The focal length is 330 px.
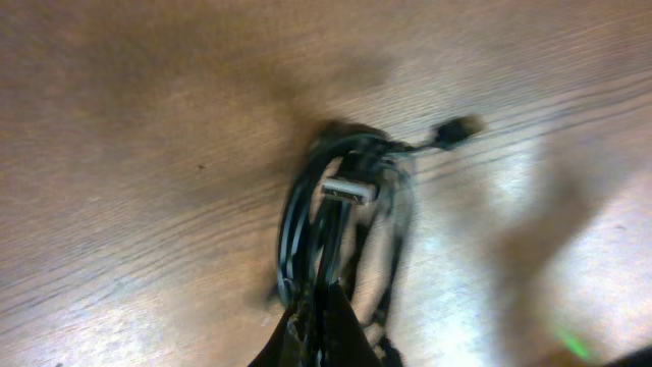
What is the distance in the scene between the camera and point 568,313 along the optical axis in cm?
32.7

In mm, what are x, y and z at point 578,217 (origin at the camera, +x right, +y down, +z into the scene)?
(216, 29, 281)

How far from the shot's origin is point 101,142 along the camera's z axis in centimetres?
18.3

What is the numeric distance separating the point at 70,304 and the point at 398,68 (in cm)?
25.9

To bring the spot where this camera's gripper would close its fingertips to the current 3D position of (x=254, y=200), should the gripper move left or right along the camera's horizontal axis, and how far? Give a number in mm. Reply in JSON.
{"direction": "left", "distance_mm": 46}

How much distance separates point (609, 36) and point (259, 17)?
0.236m

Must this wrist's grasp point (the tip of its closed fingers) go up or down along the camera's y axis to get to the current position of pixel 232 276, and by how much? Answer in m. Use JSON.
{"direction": "down", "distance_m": 0.031}

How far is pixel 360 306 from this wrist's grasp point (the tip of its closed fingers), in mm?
185

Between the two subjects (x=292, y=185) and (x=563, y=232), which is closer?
(x=292, y=185)

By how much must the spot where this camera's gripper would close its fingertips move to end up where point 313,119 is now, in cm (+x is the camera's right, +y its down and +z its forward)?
(-0.7, -7.3, 10.8)

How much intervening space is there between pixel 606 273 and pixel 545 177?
147 millimetres

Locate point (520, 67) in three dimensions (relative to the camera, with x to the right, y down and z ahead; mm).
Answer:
(129, -78, 220)

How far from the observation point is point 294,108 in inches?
7.82

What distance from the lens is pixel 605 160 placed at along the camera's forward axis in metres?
0.264

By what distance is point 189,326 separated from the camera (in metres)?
0.239

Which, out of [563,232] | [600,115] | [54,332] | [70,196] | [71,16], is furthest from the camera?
[563,232]

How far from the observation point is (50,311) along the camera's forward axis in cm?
21.3

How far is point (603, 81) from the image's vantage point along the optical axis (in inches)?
9.33

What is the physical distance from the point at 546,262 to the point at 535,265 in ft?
0.038

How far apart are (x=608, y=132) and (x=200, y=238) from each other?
314 millimetres

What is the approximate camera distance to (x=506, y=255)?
0.280 metres

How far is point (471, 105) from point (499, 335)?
0.232 m

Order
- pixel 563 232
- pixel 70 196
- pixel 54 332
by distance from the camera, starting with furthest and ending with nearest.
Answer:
1. pixel 563 232
2. pixel 54 332
3. pixel 70 196

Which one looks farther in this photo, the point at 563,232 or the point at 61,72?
the point at 563,232

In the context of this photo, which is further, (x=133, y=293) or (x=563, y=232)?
(x=563, y=232)

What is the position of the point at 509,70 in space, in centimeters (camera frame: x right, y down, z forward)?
(12.2, -7.6, 21.9)

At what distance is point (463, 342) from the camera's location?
309 millimetres
